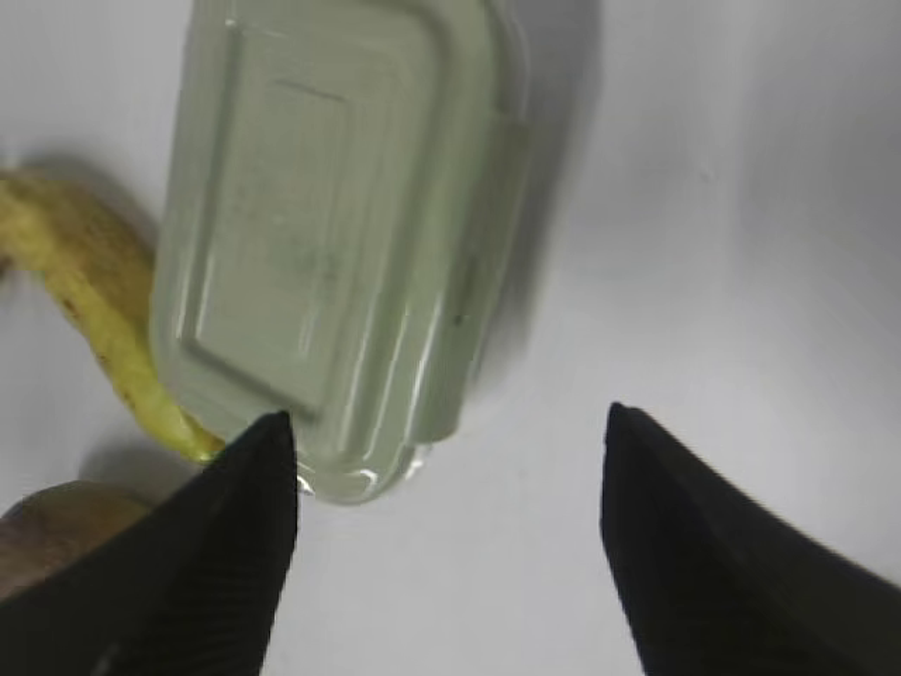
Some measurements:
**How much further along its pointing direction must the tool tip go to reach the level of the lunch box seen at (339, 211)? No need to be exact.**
6 cm

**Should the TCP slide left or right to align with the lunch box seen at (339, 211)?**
left

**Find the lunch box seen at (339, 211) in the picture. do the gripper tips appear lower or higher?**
lower

